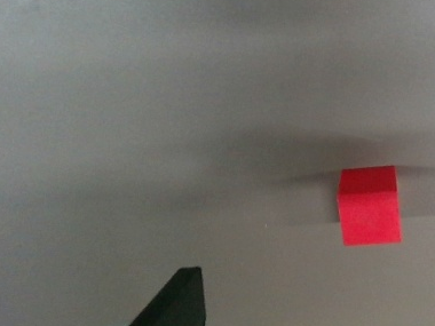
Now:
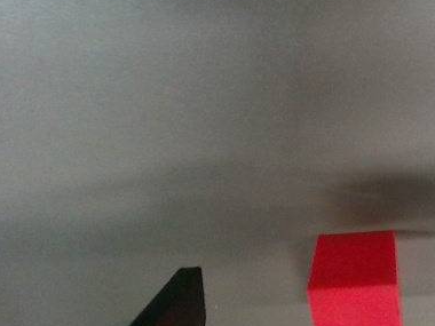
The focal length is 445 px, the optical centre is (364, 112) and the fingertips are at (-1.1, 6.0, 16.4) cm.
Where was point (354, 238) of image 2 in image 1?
[365, 170]
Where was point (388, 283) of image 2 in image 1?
[392, 191]
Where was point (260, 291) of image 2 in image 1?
[295, 212]
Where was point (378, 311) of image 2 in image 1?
[384, 211]
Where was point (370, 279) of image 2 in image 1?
[377, 189]
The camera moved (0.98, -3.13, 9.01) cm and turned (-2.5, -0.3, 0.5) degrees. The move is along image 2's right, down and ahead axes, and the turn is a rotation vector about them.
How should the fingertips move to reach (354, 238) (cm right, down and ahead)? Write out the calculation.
In image 1: (365, 170)
Lens distortion: small
With the camera's turn undone = (365, 170) rotated by (2.5, 0.3, -0.5) degrees = (368, 150)
Disparity in y = 150 - 238 = -88 px
Pixels from centre = 150 - 112 = 38 px
Depth = (focal length × move down - pixels from centre × move ahead) / disparity = (445 × (-3.13) - 38 × 9.01) / (-88) = (-1392.85 - 342.38) / (-88) = -1735.23 / (-88) = 19.7 cm
Right of the camera = (x - centre x) × depth / focal length = (354 - 364) × 19.7 / 445 = -0.4 cm
Down from the camera = (y - centre y) × depth / focal length = (238 - 112) × 19.7 / 445 = 5.6 cm
From the fingertips = (right, down, depth) - fingertips = (-0.4, 5.6, 19.7) - (-1.1, 6.0, 16.4) = (0.7, -0.4, 3.3) cm
Between the fingers? no
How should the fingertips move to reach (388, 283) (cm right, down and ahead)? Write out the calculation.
In image 1: (392, 191)
Lens distortion: small
With the camera's turn undone = (392, 191) rotated by (2.5, 0.3, -0.5) degrees = (395, 171)
Disparity in y = 171 - 283 = -112 px
Pixels from centre = 171 - 112 = 59 px
Depth = (focal length × move down - pixels from centre × move ahead) / disparity = (445 × (-3.13) - 59 × 9.01) / (-112) = (-1392.85 - 531.59) / (-112) = -1924.44 / (-112) = 17.2 cm
Right of the camera = (x - centre x) × depth / focal length = (388 - 364) × 17.2 / 445 = 0.9 cm
Down from the camera = (y - centre y) × depth / focal length = (283 - 112) × 17.2 / 445 = 6.6 cm
From the fingertips = (right, down, depth) - fingertips = (0.9, 6.6, 17.2) - (-1.1, 6.0, 16.4) = (2.0, 0.6, 0.8) cm
Between the fingers? maybe
